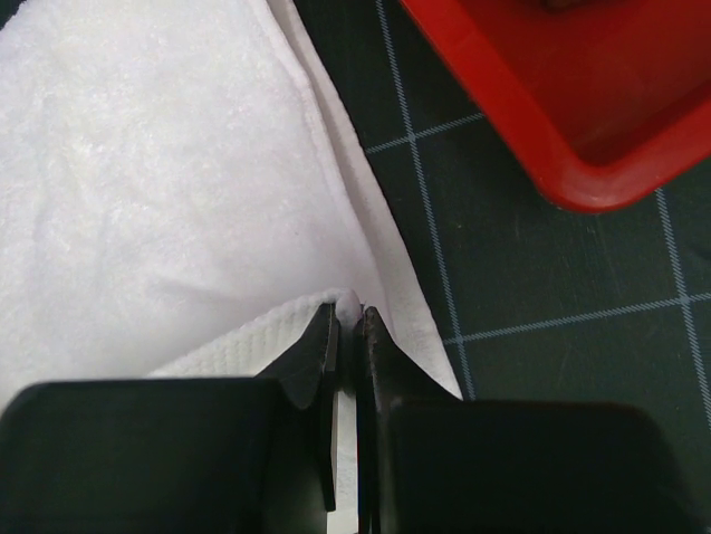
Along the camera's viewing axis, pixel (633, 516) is 0.029 m out.
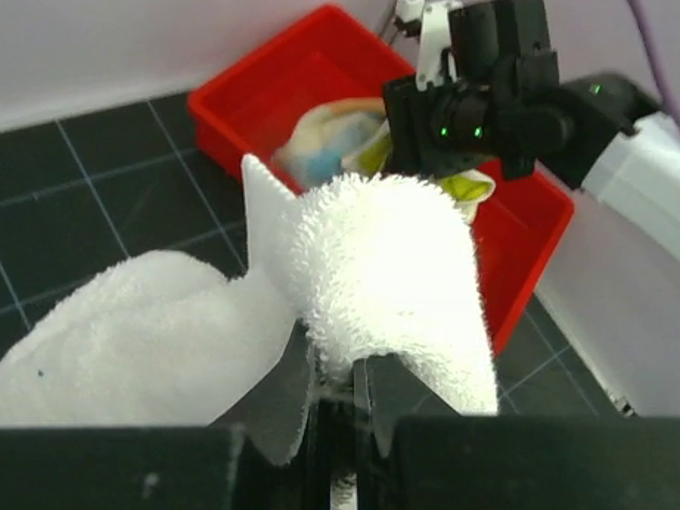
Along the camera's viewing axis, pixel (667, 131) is 0.364 m out.
